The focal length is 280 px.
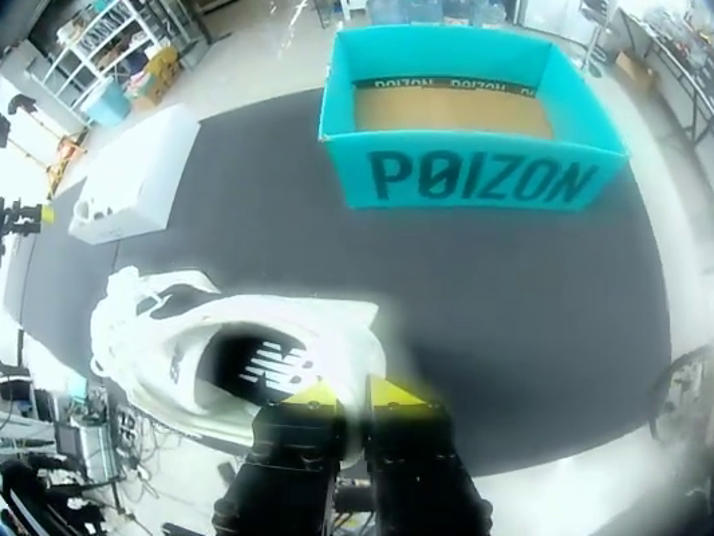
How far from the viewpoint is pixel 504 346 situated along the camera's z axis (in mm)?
332

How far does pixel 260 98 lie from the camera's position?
1.677 metres

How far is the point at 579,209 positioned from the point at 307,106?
21.65 inches

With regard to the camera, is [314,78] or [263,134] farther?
[314,78]

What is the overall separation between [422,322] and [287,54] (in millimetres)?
2469

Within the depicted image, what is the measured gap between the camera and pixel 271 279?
0.415 m

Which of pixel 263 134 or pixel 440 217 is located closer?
pixel 440 217

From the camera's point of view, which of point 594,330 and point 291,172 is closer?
point 594,330

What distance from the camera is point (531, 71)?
372mm

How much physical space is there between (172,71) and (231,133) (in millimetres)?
2958

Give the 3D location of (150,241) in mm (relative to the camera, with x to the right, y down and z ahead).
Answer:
(-445, -58, 492)

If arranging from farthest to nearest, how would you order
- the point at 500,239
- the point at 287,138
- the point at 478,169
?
the point at 287,138
the point at 500,239
the point at 478,169

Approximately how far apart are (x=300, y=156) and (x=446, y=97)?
30.4 centimetres

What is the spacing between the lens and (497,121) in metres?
0.424

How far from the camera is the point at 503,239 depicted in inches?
14.70

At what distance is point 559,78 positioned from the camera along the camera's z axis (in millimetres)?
321

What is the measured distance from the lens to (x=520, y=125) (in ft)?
1.357

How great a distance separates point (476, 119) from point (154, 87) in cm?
319.2

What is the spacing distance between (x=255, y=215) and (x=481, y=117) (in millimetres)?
444

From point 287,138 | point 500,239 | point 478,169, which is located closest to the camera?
point 478,169

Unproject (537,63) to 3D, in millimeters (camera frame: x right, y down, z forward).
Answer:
(343, -391, 348)

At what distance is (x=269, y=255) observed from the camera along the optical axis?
1.402ft

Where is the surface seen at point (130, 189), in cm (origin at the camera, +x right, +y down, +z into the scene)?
(-45.9, -16.1, 42.2)
